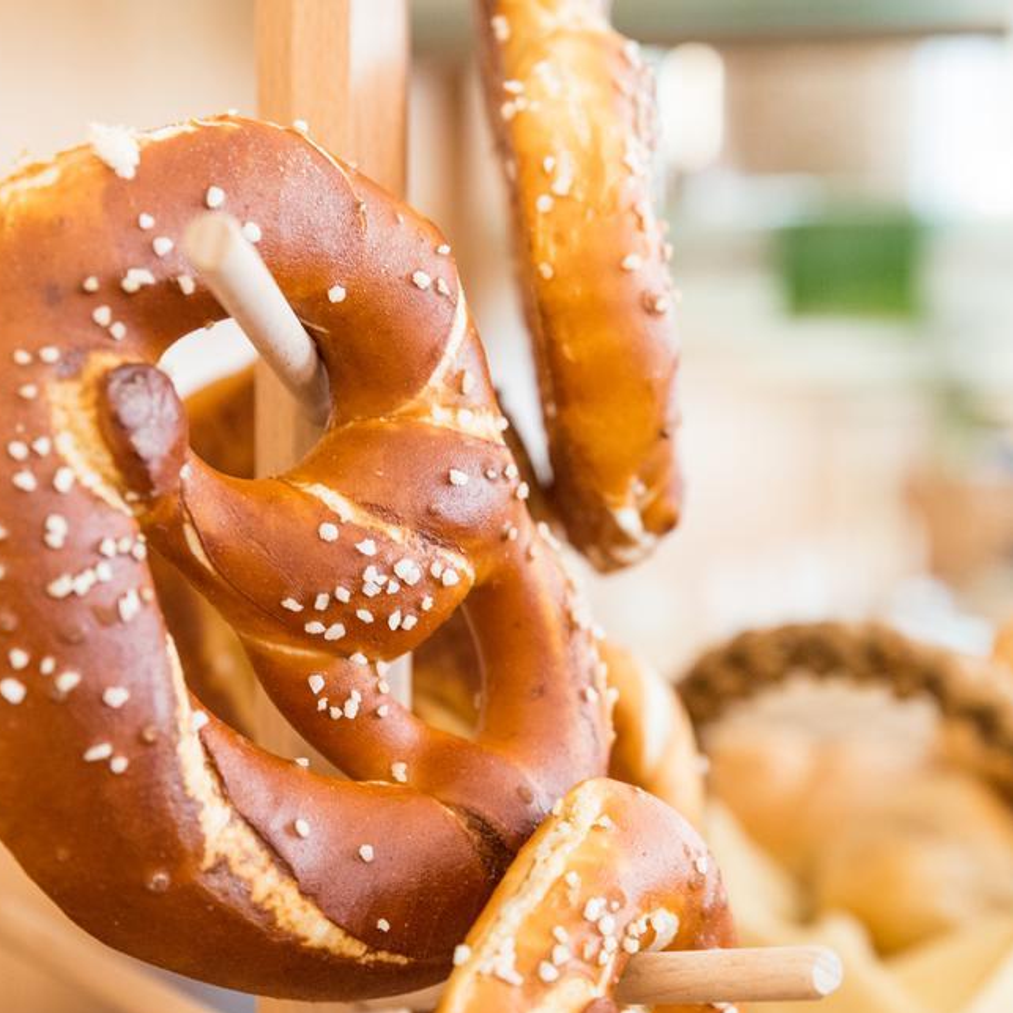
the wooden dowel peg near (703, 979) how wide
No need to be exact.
1 cm wide.
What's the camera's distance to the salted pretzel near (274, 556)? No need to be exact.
Depth: 37 cm.
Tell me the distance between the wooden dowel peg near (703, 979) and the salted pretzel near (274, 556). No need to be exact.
~10 cm
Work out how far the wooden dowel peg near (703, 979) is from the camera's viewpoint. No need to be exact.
Roughly 38 cm.
